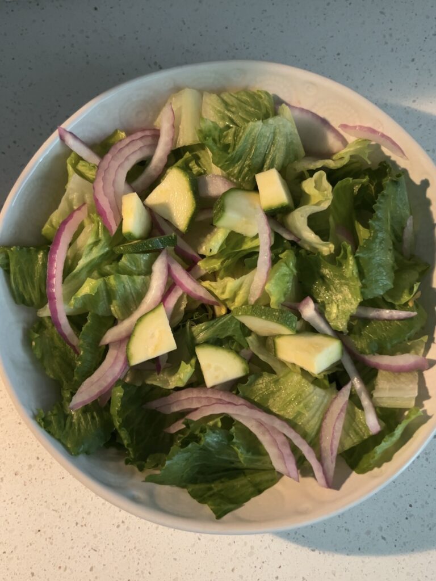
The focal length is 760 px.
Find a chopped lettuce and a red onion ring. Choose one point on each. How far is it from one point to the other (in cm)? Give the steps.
Chopped lettuce: pixel (218, 467), depth: about 35.9 cm
Red onion ring: pixel (58, 273), depth: about 35.9 cm
Offset across the image: about 11.9 cm
Depth offset = 35.9 - 35.9 = 0.0 cm
Distance = sqrt(offset across the image^2 + depth offset^2) = sqrt(11.9^2 + 0.0^2) = 11.9 cm
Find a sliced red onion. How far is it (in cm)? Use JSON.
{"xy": [231, 408], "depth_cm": 35.0}
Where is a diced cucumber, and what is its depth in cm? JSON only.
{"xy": [309, 350], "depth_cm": 34.7}
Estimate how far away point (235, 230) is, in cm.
35.6
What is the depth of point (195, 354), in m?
0.360
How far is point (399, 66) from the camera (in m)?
0.409
